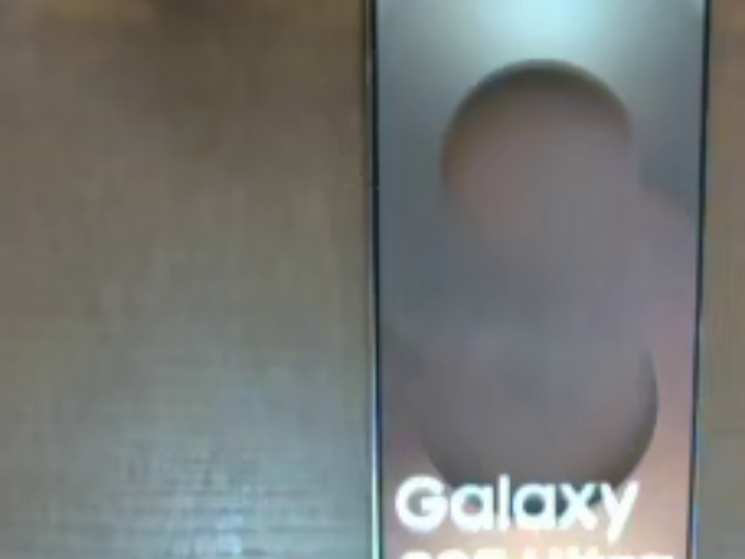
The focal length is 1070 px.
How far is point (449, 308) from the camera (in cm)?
24.3
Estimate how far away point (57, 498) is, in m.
0.252
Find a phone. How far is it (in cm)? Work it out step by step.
Location: (537, 21)
Edges: (374, 282), (700, 282)
Span in pixels = 700 − 374 = 326 px
Actual span ≈ 7.5 cm
Depth = focal length × actual span / span in pixels = 1070 × 7.5 / 326 = 24.6 cm
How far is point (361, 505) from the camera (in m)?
0.258
